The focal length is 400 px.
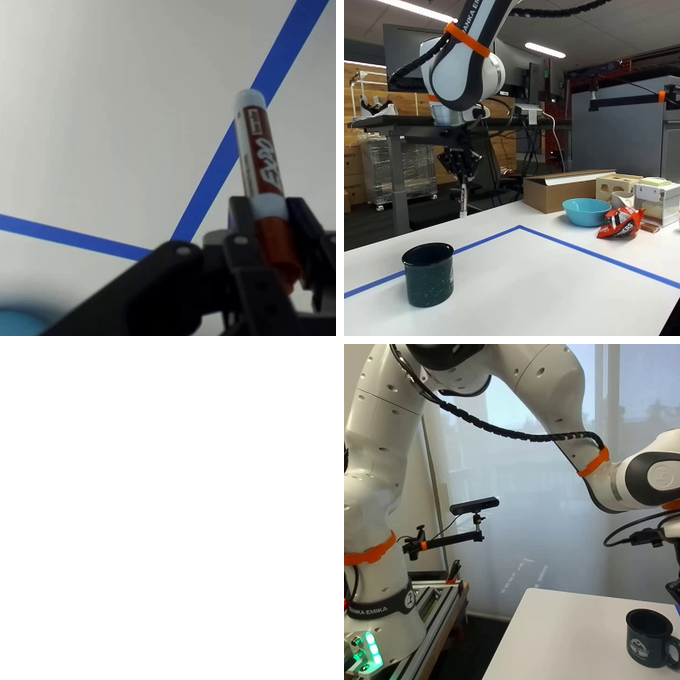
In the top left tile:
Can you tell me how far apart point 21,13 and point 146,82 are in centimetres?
10.6

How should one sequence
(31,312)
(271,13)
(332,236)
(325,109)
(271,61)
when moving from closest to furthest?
(332,236) < (271,13) < (271,61) < (325,109) < (31,312)

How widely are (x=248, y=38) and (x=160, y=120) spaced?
0.104 meters

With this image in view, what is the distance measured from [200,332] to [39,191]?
32.0cm

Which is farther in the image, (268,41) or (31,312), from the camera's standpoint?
(31,312)

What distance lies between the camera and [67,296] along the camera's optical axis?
1.698ft

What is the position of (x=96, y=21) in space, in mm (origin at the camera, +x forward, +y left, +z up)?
(316, 55, 113)

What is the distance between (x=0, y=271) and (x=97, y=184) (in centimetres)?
18.1

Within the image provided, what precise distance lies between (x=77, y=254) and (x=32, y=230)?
6.0 cm

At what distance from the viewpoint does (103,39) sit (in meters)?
0.324

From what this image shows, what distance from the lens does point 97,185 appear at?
0.411 m

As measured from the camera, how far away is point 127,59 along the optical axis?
334mm

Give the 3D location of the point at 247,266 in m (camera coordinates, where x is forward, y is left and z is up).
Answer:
(0.108, -0.022, -0.027)

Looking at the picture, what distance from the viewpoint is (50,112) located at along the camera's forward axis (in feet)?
1.186

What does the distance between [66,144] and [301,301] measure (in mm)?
374

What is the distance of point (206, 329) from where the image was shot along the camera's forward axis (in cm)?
56.7

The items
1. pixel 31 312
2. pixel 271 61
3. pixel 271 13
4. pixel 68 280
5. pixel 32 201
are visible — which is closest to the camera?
pixel 271 13

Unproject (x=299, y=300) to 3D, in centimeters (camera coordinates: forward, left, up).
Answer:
(52.9, -17.9, -18.1)

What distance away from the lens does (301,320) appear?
0.091 m

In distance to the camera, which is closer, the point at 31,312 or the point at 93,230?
the point at 93,230

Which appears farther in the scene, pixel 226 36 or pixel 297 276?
pixel 226 36

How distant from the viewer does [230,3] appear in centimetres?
30.9

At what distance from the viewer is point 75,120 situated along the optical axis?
1.202 ft
